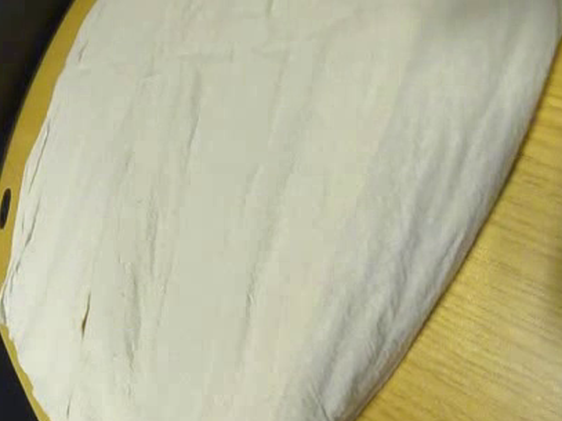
- What is the direct line distance between the surface at (x=529, y=325) and the surface at (x=518, y=236)?
[a] 4.9 cm
[b] 2.4 cm
[c] 9.8 cm
- b
- From this vantage point, how far off is the surface at (x=340, y=344)?
[a] 22.9 cm
[b] 11.7 cm
- b
- Estimate the distance from the camera to the surface at (x=529, y=325).
[a] 8.9 cm
[b] 14.1 cm
- a
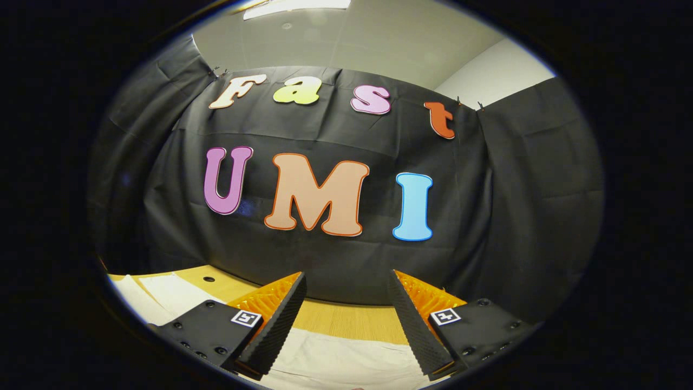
- What is the direct line distance between the surface at (x=427, y=187) and the surface at (x=416, y=228)?
[a] 5.0 cm
[b] 9.8 cm
[c] 19.2 cm
- c
- From this vantage point, how far off is the surface at (x=235, y=249)?
[a] 77.1 cm
[b] 54.0 cm
- b
- Estimate the distance from the camera to the surface at (x=442, y=150).
[a] 253.1 cm
[b] 68.2 cm
[c] 163.5 cm
[d] 105.6 cm
- b
